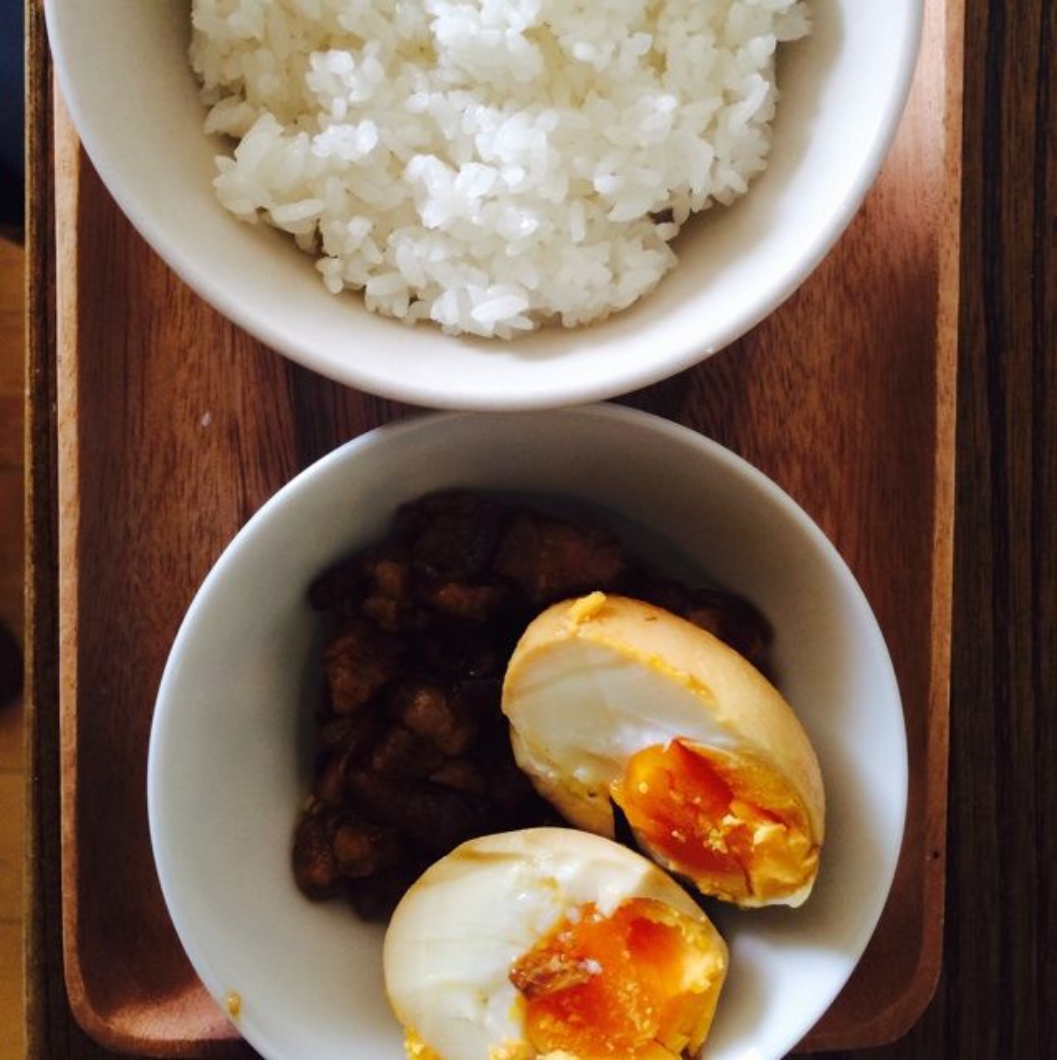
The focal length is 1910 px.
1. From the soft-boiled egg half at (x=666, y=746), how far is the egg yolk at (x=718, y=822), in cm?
~1.4 cm
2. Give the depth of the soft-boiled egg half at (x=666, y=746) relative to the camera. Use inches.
~10.7 in
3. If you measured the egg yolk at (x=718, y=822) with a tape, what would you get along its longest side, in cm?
~3.1 cm
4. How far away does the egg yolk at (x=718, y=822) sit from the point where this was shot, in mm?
~274 mm
